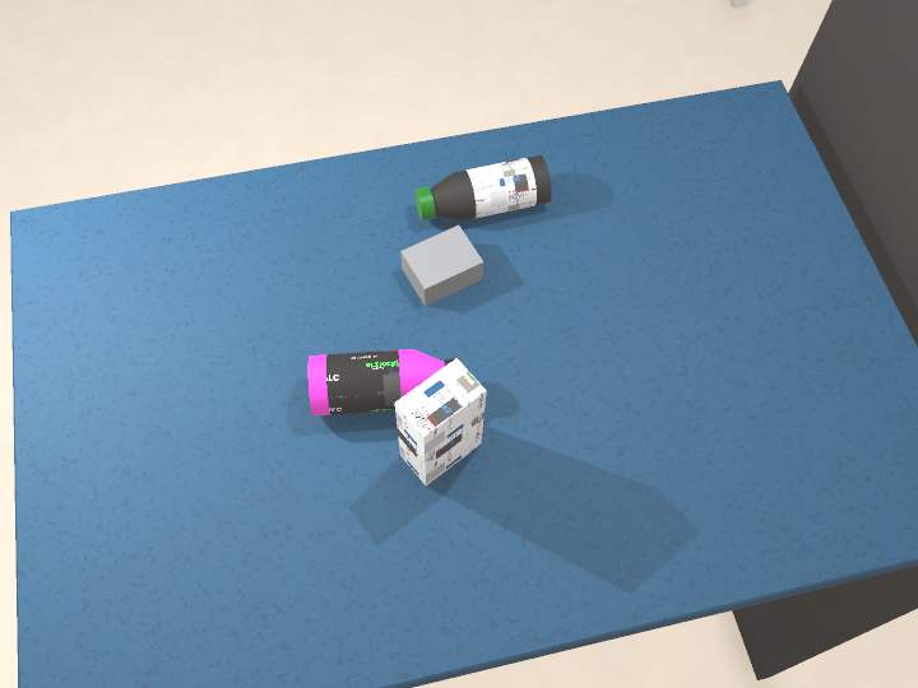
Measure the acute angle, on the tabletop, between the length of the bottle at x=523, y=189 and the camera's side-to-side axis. around 15 degrees
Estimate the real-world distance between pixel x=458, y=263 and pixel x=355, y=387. around 16.0 centimeters
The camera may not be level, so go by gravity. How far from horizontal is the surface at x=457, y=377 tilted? around 0 degrees
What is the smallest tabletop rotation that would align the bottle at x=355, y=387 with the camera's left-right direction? around 5 degrees
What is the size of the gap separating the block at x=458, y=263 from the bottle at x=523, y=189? around 1.5 centimeters
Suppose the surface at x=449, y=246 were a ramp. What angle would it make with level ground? around 0 degrees
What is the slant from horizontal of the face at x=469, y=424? around 90 degrees
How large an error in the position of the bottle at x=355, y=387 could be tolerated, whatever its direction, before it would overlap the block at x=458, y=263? around 6.1 centimeters
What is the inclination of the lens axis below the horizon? around 63 degrees
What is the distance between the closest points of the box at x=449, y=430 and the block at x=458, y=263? around 11.3 centimeters
